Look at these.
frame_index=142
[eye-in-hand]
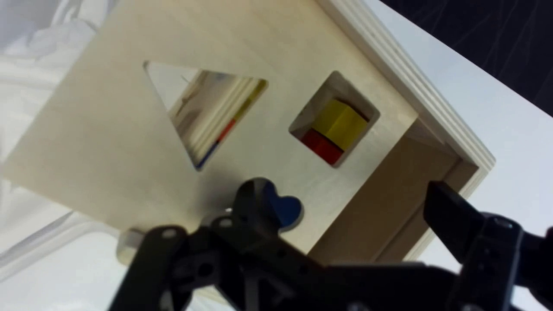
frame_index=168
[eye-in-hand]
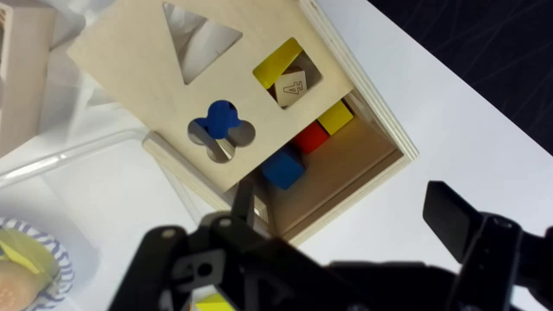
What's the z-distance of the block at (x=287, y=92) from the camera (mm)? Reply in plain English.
Somewhere near 294 millimeters.
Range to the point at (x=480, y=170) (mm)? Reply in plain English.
It's roughly 418 millimeters from the lens.
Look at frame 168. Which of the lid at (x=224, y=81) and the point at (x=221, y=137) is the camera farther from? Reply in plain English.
The point at (x=221, y=137) is further.
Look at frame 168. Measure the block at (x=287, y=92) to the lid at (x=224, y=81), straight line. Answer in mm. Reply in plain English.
roughly 98 millimeters
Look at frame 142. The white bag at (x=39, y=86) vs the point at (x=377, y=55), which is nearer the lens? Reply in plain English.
The point at (x=377, y=55) is the nearer one.
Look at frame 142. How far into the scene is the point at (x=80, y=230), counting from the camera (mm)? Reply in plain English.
About 248 millimeters from the camera.
